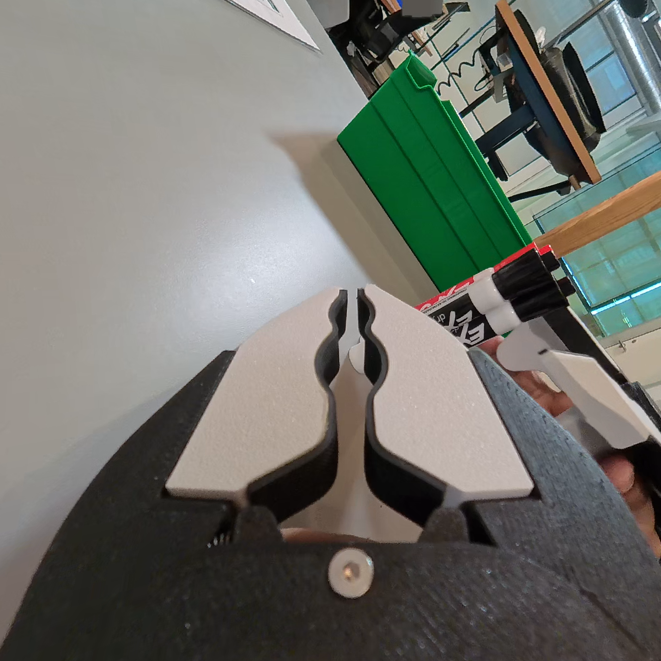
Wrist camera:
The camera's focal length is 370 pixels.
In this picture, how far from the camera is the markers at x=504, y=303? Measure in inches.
6.9 inches.
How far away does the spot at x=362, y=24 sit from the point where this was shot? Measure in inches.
109.6 inches.
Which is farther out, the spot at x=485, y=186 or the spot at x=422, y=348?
The spot at x=485, y=186.
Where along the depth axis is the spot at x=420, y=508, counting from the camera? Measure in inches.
2.8 inches.
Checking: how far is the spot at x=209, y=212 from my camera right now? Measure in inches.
7.5 inches.
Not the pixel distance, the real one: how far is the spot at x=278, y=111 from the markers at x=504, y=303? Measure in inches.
9.8 inches.
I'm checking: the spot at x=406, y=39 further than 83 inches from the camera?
Yep.
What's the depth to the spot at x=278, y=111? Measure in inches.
12.1 inches.
